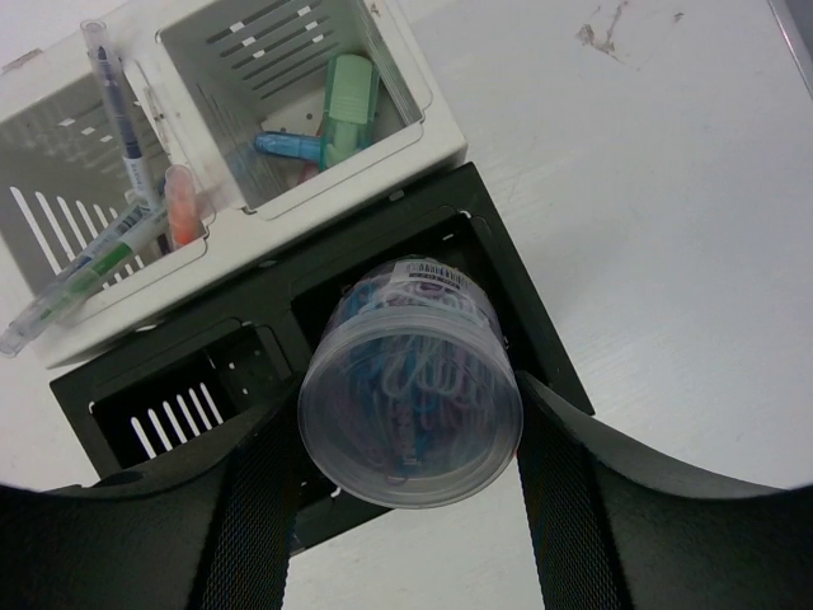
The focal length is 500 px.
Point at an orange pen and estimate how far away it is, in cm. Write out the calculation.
Position in the image: (182, 210)
Edges: (167, 209), (197, 202)
Size in pixels = √((197 - 167)² + (209 - 202)²) = 31 px
Physical size ≈ 1.0 cm
Distance from the camera = focal length × physical size / size in pixels = 500 × 1.0 / 31 = 16.1 cm
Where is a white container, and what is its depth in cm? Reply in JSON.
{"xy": [426, 122], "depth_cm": 18.4}
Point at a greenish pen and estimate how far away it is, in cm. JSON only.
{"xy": [90, 267], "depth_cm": 19.6}
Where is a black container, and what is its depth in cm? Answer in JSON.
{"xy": [521, 299], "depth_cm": 18.7}
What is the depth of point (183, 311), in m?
0.193
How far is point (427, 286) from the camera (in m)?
0.146
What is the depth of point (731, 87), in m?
0.304
